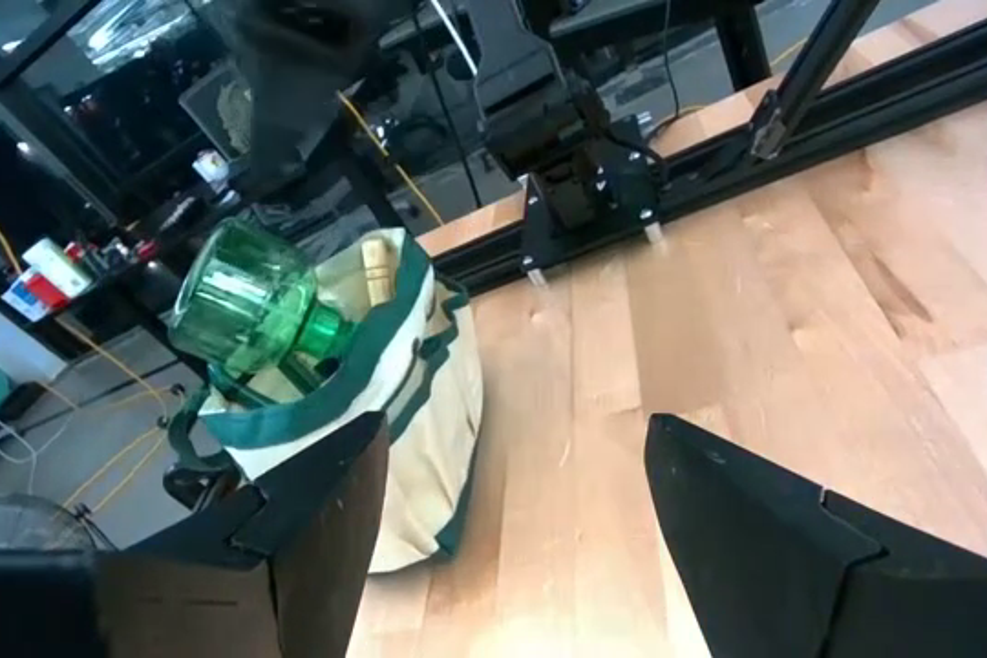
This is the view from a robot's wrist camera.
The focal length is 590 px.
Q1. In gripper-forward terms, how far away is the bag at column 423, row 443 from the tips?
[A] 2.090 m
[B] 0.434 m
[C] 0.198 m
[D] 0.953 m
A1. [C] 0.198 m

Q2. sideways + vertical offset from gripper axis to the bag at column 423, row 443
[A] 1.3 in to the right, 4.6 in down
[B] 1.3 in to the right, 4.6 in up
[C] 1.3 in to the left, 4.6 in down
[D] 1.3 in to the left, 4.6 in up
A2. [C] 1.3 in to the left, 4.6 in down

